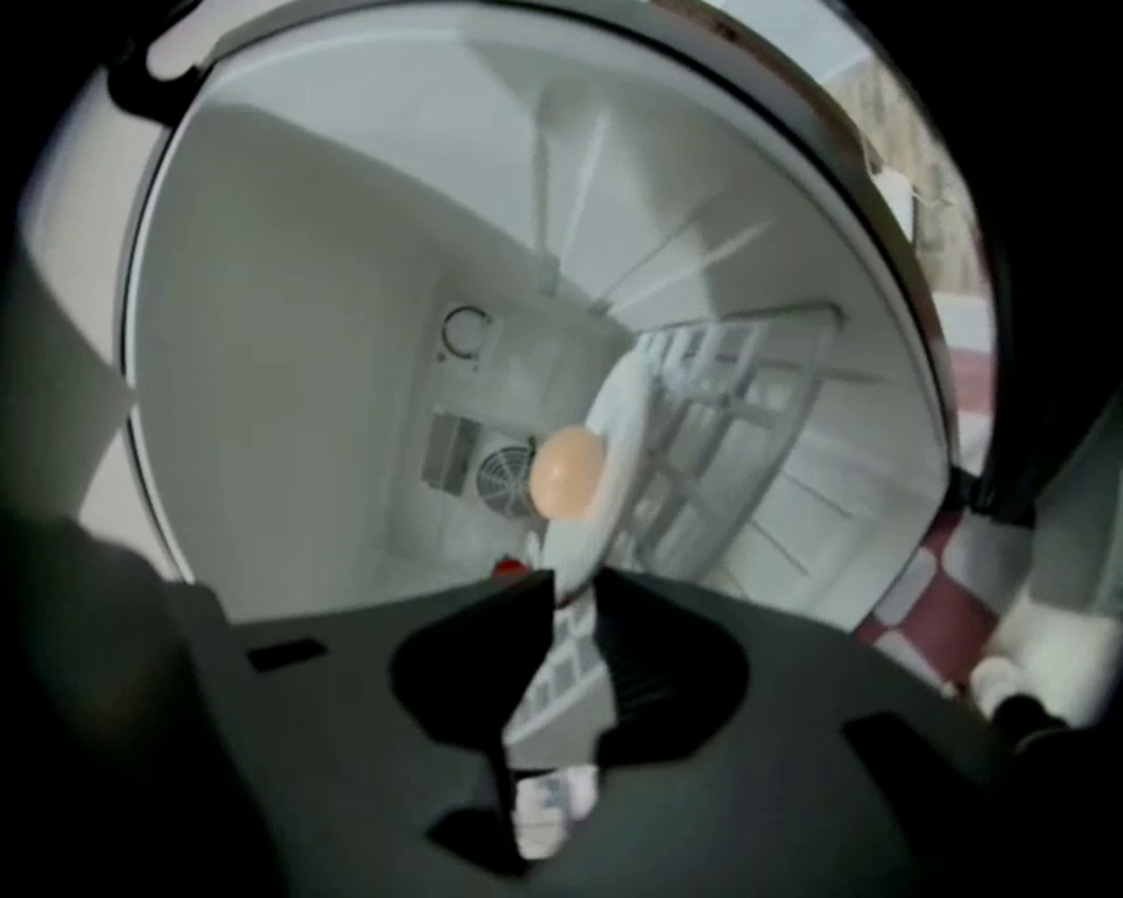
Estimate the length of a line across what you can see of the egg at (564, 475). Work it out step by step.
Real size ≈ 5.4 cm
Opposite edges: (550, 519), (581, 426)
Size in the image = √((581 − 550)² + (519 − 426)²) = 98 px
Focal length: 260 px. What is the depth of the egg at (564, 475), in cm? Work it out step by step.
Distance = focal length × real size / size in the image = 260 × 5.4 / 98 = 14.3 cm
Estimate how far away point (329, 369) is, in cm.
11.5
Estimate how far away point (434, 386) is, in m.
0.225
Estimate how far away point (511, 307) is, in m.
0.207
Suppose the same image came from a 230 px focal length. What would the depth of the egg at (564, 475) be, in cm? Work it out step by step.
Distance = focal length × real size / size in the image = 230 × 5.4 / 98 = 12.7 cm
